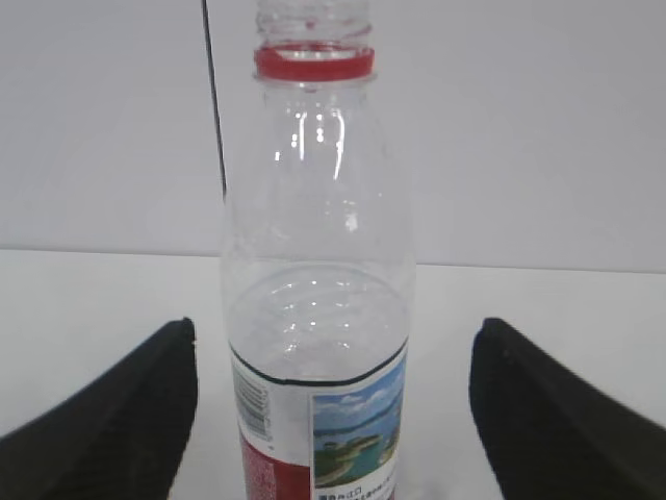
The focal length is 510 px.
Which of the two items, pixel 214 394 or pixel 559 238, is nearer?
pixel 214 394

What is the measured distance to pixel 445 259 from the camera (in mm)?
443

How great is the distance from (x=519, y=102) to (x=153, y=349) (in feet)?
1.133

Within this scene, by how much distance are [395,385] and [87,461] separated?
4.50 inches

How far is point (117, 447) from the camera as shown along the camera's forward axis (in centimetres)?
7.7

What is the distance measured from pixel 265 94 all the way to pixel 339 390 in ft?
0.920

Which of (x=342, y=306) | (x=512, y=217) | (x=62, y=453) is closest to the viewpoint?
(x=62, y=453)

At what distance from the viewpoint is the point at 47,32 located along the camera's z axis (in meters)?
0.371

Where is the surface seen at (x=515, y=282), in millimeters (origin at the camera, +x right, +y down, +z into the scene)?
(148, 42, 420)

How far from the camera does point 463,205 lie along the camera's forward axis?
1.370 ft

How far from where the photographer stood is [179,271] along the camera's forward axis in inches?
17.11

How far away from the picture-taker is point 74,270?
43.5cm

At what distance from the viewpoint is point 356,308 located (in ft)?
0.496

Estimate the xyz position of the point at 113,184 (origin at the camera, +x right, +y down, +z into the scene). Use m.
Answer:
(-0.184, -0.038, 0.428)

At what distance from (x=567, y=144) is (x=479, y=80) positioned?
0.282 feet

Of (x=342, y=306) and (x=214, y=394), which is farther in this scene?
(x=214, y=394)

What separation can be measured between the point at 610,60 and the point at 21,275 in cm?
48.2

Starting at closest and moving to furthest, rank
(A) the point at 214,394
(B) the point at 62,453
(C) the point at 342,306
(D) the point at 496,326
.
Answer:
(B) the point at 62,453 → (D) the point at 496,326 → (C) the point at 342,306 → (A) the point at 214,394

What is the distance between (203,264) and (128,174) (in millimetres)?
96

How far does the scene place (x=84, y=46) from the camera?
0.374m

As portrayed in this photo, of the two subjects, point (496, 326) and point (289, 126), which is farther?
point (289, 126)

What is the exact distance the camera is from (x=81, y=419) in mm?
76

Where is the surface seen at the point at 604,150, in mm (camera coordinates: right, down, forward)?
(203, -61, 389)
